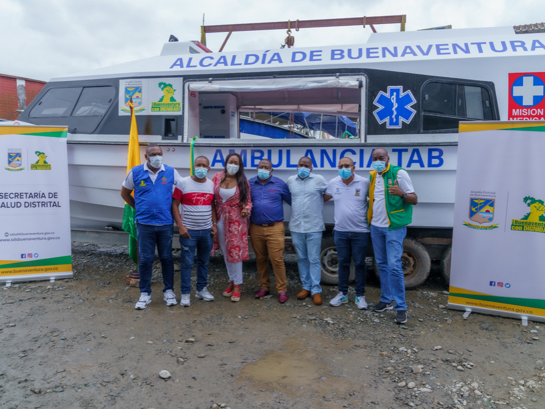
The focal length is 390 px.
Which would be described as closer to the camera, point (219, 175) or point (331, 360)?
point (331, 360)

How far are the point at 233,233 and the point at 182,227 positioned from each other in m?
0.53

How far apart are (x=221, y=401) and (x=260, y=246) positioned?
6.40 feet

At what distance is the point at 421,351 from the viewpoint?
3.20 m

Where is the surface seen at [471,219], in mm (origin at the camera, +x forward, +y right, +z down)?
(3836, 1975, 146)

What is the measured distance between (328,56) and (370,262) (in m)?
3.04

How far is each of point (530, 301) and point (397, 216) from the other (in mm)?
1531

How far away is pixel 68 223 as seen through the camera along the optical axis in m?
5.04

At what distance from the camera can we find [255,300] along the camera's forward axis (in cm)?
437

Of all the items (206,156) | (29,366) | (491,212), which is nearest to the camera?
(29,366)

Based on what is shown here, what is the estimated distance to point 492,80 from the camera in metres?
4.26

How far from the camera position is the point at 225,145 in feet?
15.3

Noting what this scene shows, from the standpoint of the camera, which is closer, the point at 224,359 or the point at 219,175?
the point at 224,359

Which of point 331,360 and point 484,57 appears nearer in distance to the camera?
point 331,360

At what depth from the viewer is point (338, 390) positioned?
104 inches

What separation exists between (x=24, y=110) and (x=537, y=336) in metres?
6.79

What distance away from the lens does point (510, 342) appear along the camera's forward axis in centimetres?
335

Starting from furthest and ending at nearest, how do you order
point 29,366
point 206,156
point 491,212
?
point 206,156 > point 491,212 > point 29,366

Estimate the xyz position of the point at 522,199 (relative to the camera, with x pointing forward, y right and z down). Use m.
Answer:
(3.64, 2.37, -0.05)

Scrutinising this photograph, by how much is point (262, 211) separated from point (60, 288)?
8.58 ft

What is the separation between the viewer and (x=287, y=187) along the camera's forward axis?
429cm

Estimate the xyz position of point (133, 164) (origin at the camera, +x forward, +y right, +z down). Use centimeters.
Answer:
(470, -165, -48)

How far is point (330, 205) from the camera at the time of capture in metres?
4.64
